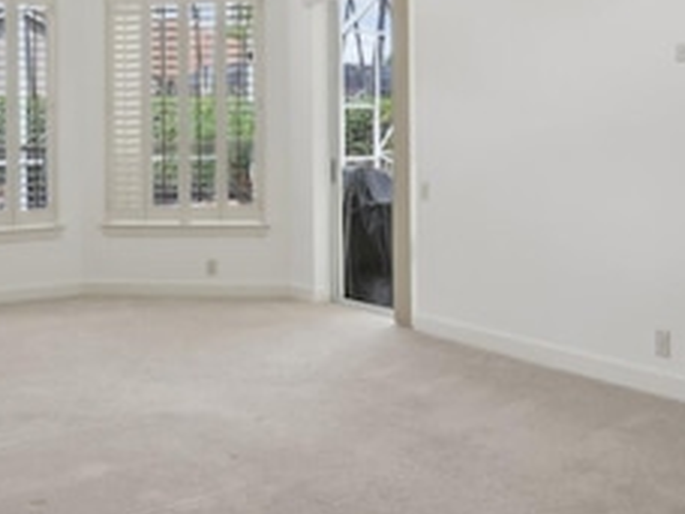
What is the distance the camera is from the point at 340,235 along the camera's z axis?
731 cm

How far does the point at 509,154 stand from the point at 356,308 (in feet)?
6.47

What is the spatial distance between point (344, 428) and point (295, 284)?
3.18 metres

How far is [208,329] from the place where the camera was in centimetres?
645

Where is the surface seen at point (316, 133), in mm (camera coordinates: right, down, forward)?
(-180, -909, 7187)

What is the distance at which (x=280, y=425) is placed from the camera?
4431 mm

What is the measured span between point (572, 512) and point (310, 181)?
421 centimetres

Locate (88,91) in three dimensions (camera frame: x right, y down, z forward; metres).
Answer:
(-1.93, -1.28, 7.59)

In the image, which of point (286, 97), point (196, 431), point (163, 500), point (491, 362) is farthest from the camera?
point (286, 97)

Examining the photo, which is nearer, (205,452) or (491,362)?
(205,452)

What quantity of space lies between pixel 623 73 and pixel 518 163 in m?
0.89

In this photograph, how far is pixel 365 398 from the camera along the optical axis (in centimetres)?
484

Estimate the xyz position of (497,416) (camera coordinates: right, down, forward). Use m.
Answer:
(0.70, 0.70, 4.53)

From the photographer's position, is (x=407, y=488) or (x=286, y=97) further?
(x=286, y=97)

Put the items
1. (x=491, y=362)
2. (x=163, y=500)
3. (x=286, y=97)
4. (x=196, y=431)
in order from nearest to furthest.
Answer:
(x=163, y=500) < (x=196, y=431) < (x=491, y=362) < (x=286, y=97)

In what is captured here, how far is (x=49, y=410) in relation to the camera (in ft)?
15.6

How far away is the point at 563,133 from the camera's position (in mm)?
5188

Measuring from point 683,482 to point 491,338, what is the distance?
2.21 m

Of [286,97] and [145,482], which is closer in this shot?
[145,482]

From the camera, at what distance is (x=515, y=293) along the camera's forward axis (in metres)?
5.62

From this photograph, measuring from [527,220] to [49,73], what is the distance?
3.97 metres

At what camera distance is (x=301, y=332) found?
20.7 ft

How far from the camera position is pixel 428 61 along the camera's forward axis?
6.06 m
